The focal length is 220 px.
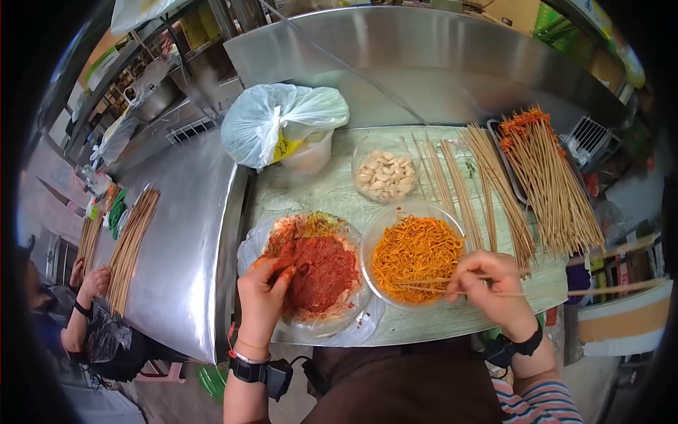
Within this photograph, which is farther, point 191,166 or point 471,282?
point 191,166

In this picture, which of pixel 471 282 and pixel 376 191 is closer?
pixel 471 282

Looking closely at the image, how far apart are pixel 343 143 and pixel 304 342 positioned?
48.8 centimetres

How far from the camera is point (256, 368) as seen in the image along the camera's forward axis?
0.25 meters

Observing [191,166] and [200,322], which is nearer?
[200,322]

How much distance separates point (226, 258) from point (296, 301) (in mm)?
167

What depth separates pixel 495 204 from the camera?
17.56 inches

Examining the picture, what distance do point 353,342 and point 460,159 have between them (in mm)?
500

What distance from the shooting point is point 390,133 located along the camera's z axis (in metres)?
0.55

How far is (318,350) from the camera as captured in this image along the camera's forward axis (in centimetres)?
47.2

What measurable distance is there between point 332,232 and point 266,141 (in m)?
0.21

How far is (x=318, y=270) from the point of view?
1.371ft

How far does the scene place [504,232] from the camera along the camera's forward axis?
1.362ft

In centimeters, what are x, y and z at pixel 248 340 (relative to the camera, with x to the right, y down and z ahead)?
(-14.3, 16.5, 25.3)

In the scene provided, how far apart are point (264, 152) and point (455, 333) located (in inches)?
18.74

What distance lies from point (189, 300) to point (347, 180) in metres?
0.44

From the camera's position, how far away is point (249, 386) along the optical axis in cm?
22.9

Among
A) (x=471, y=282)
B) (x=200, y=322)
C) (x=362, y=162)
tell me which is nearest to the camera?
(x=471, y=282)

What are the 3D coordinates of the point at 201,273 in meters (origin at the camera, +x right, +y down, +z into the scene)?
(-0.274, 0.092, 0.328)

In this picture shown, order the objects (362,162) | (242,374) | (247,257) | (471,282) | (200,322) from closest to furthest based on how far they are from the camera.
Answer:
(471,282) → (242,374) → (200,322) → (247,257) → (362,162)

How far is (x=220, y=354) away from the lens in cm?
28.4

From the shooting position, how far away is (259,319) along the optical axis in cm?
26.3

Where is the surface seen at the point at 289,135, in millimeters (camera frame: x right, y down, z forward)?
(-119, -177, 398)
